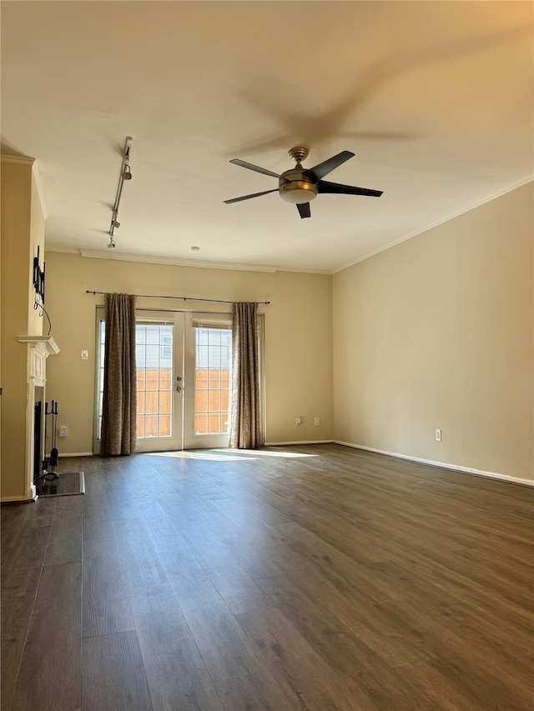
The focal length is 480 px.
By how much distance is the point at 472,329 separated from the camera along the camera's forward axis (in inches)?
196

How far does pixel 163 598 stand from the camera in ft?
6.91

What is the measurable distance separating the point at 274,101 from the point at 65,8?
4.25 ft

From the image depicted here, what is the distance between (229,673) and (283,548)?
1193 mm

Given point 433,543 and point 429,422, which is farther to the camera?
point 429,422

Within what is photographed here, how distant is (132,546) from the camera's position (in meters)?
2.79

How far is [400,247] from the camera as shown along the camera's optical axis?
20.3ft

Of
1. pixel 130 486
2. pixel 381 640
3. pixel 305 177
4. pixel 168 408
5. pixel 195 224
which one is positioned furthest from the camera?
pixel 168 408

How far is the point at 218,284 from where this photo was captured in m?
7.38

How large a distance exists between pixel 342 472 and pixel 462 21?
13.2ft

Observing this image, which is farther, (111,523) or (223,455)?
(223,455)

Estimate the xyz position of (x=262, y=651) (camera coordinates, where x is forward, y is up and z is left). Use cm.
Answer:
(168, -104, 2)

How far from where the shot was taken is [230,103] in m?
3.16

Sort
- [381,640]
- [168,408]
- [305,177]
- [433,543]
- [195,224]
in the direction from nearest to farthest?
[381,640] < [433,543] < [305,177] < [195,224] < [168,408]

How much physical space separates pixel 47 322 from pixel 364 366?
14.6 ft

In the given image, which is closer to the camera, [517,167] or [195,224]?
[517,167]

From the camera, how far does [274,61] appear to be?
2.74 metres

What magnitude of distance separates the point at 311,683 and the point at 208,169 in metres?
3.77

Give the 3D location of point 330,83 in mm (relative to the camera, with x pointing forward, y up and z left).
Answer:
(2955, 1679, -394)

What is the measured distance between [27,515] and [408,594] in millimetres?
2677

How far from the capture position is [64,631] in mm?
1819

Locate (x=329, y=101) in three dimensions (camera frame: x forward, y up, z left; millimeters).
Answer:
(3129, 1663, -406)

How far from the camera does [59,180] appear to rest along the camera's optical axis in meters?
4.38
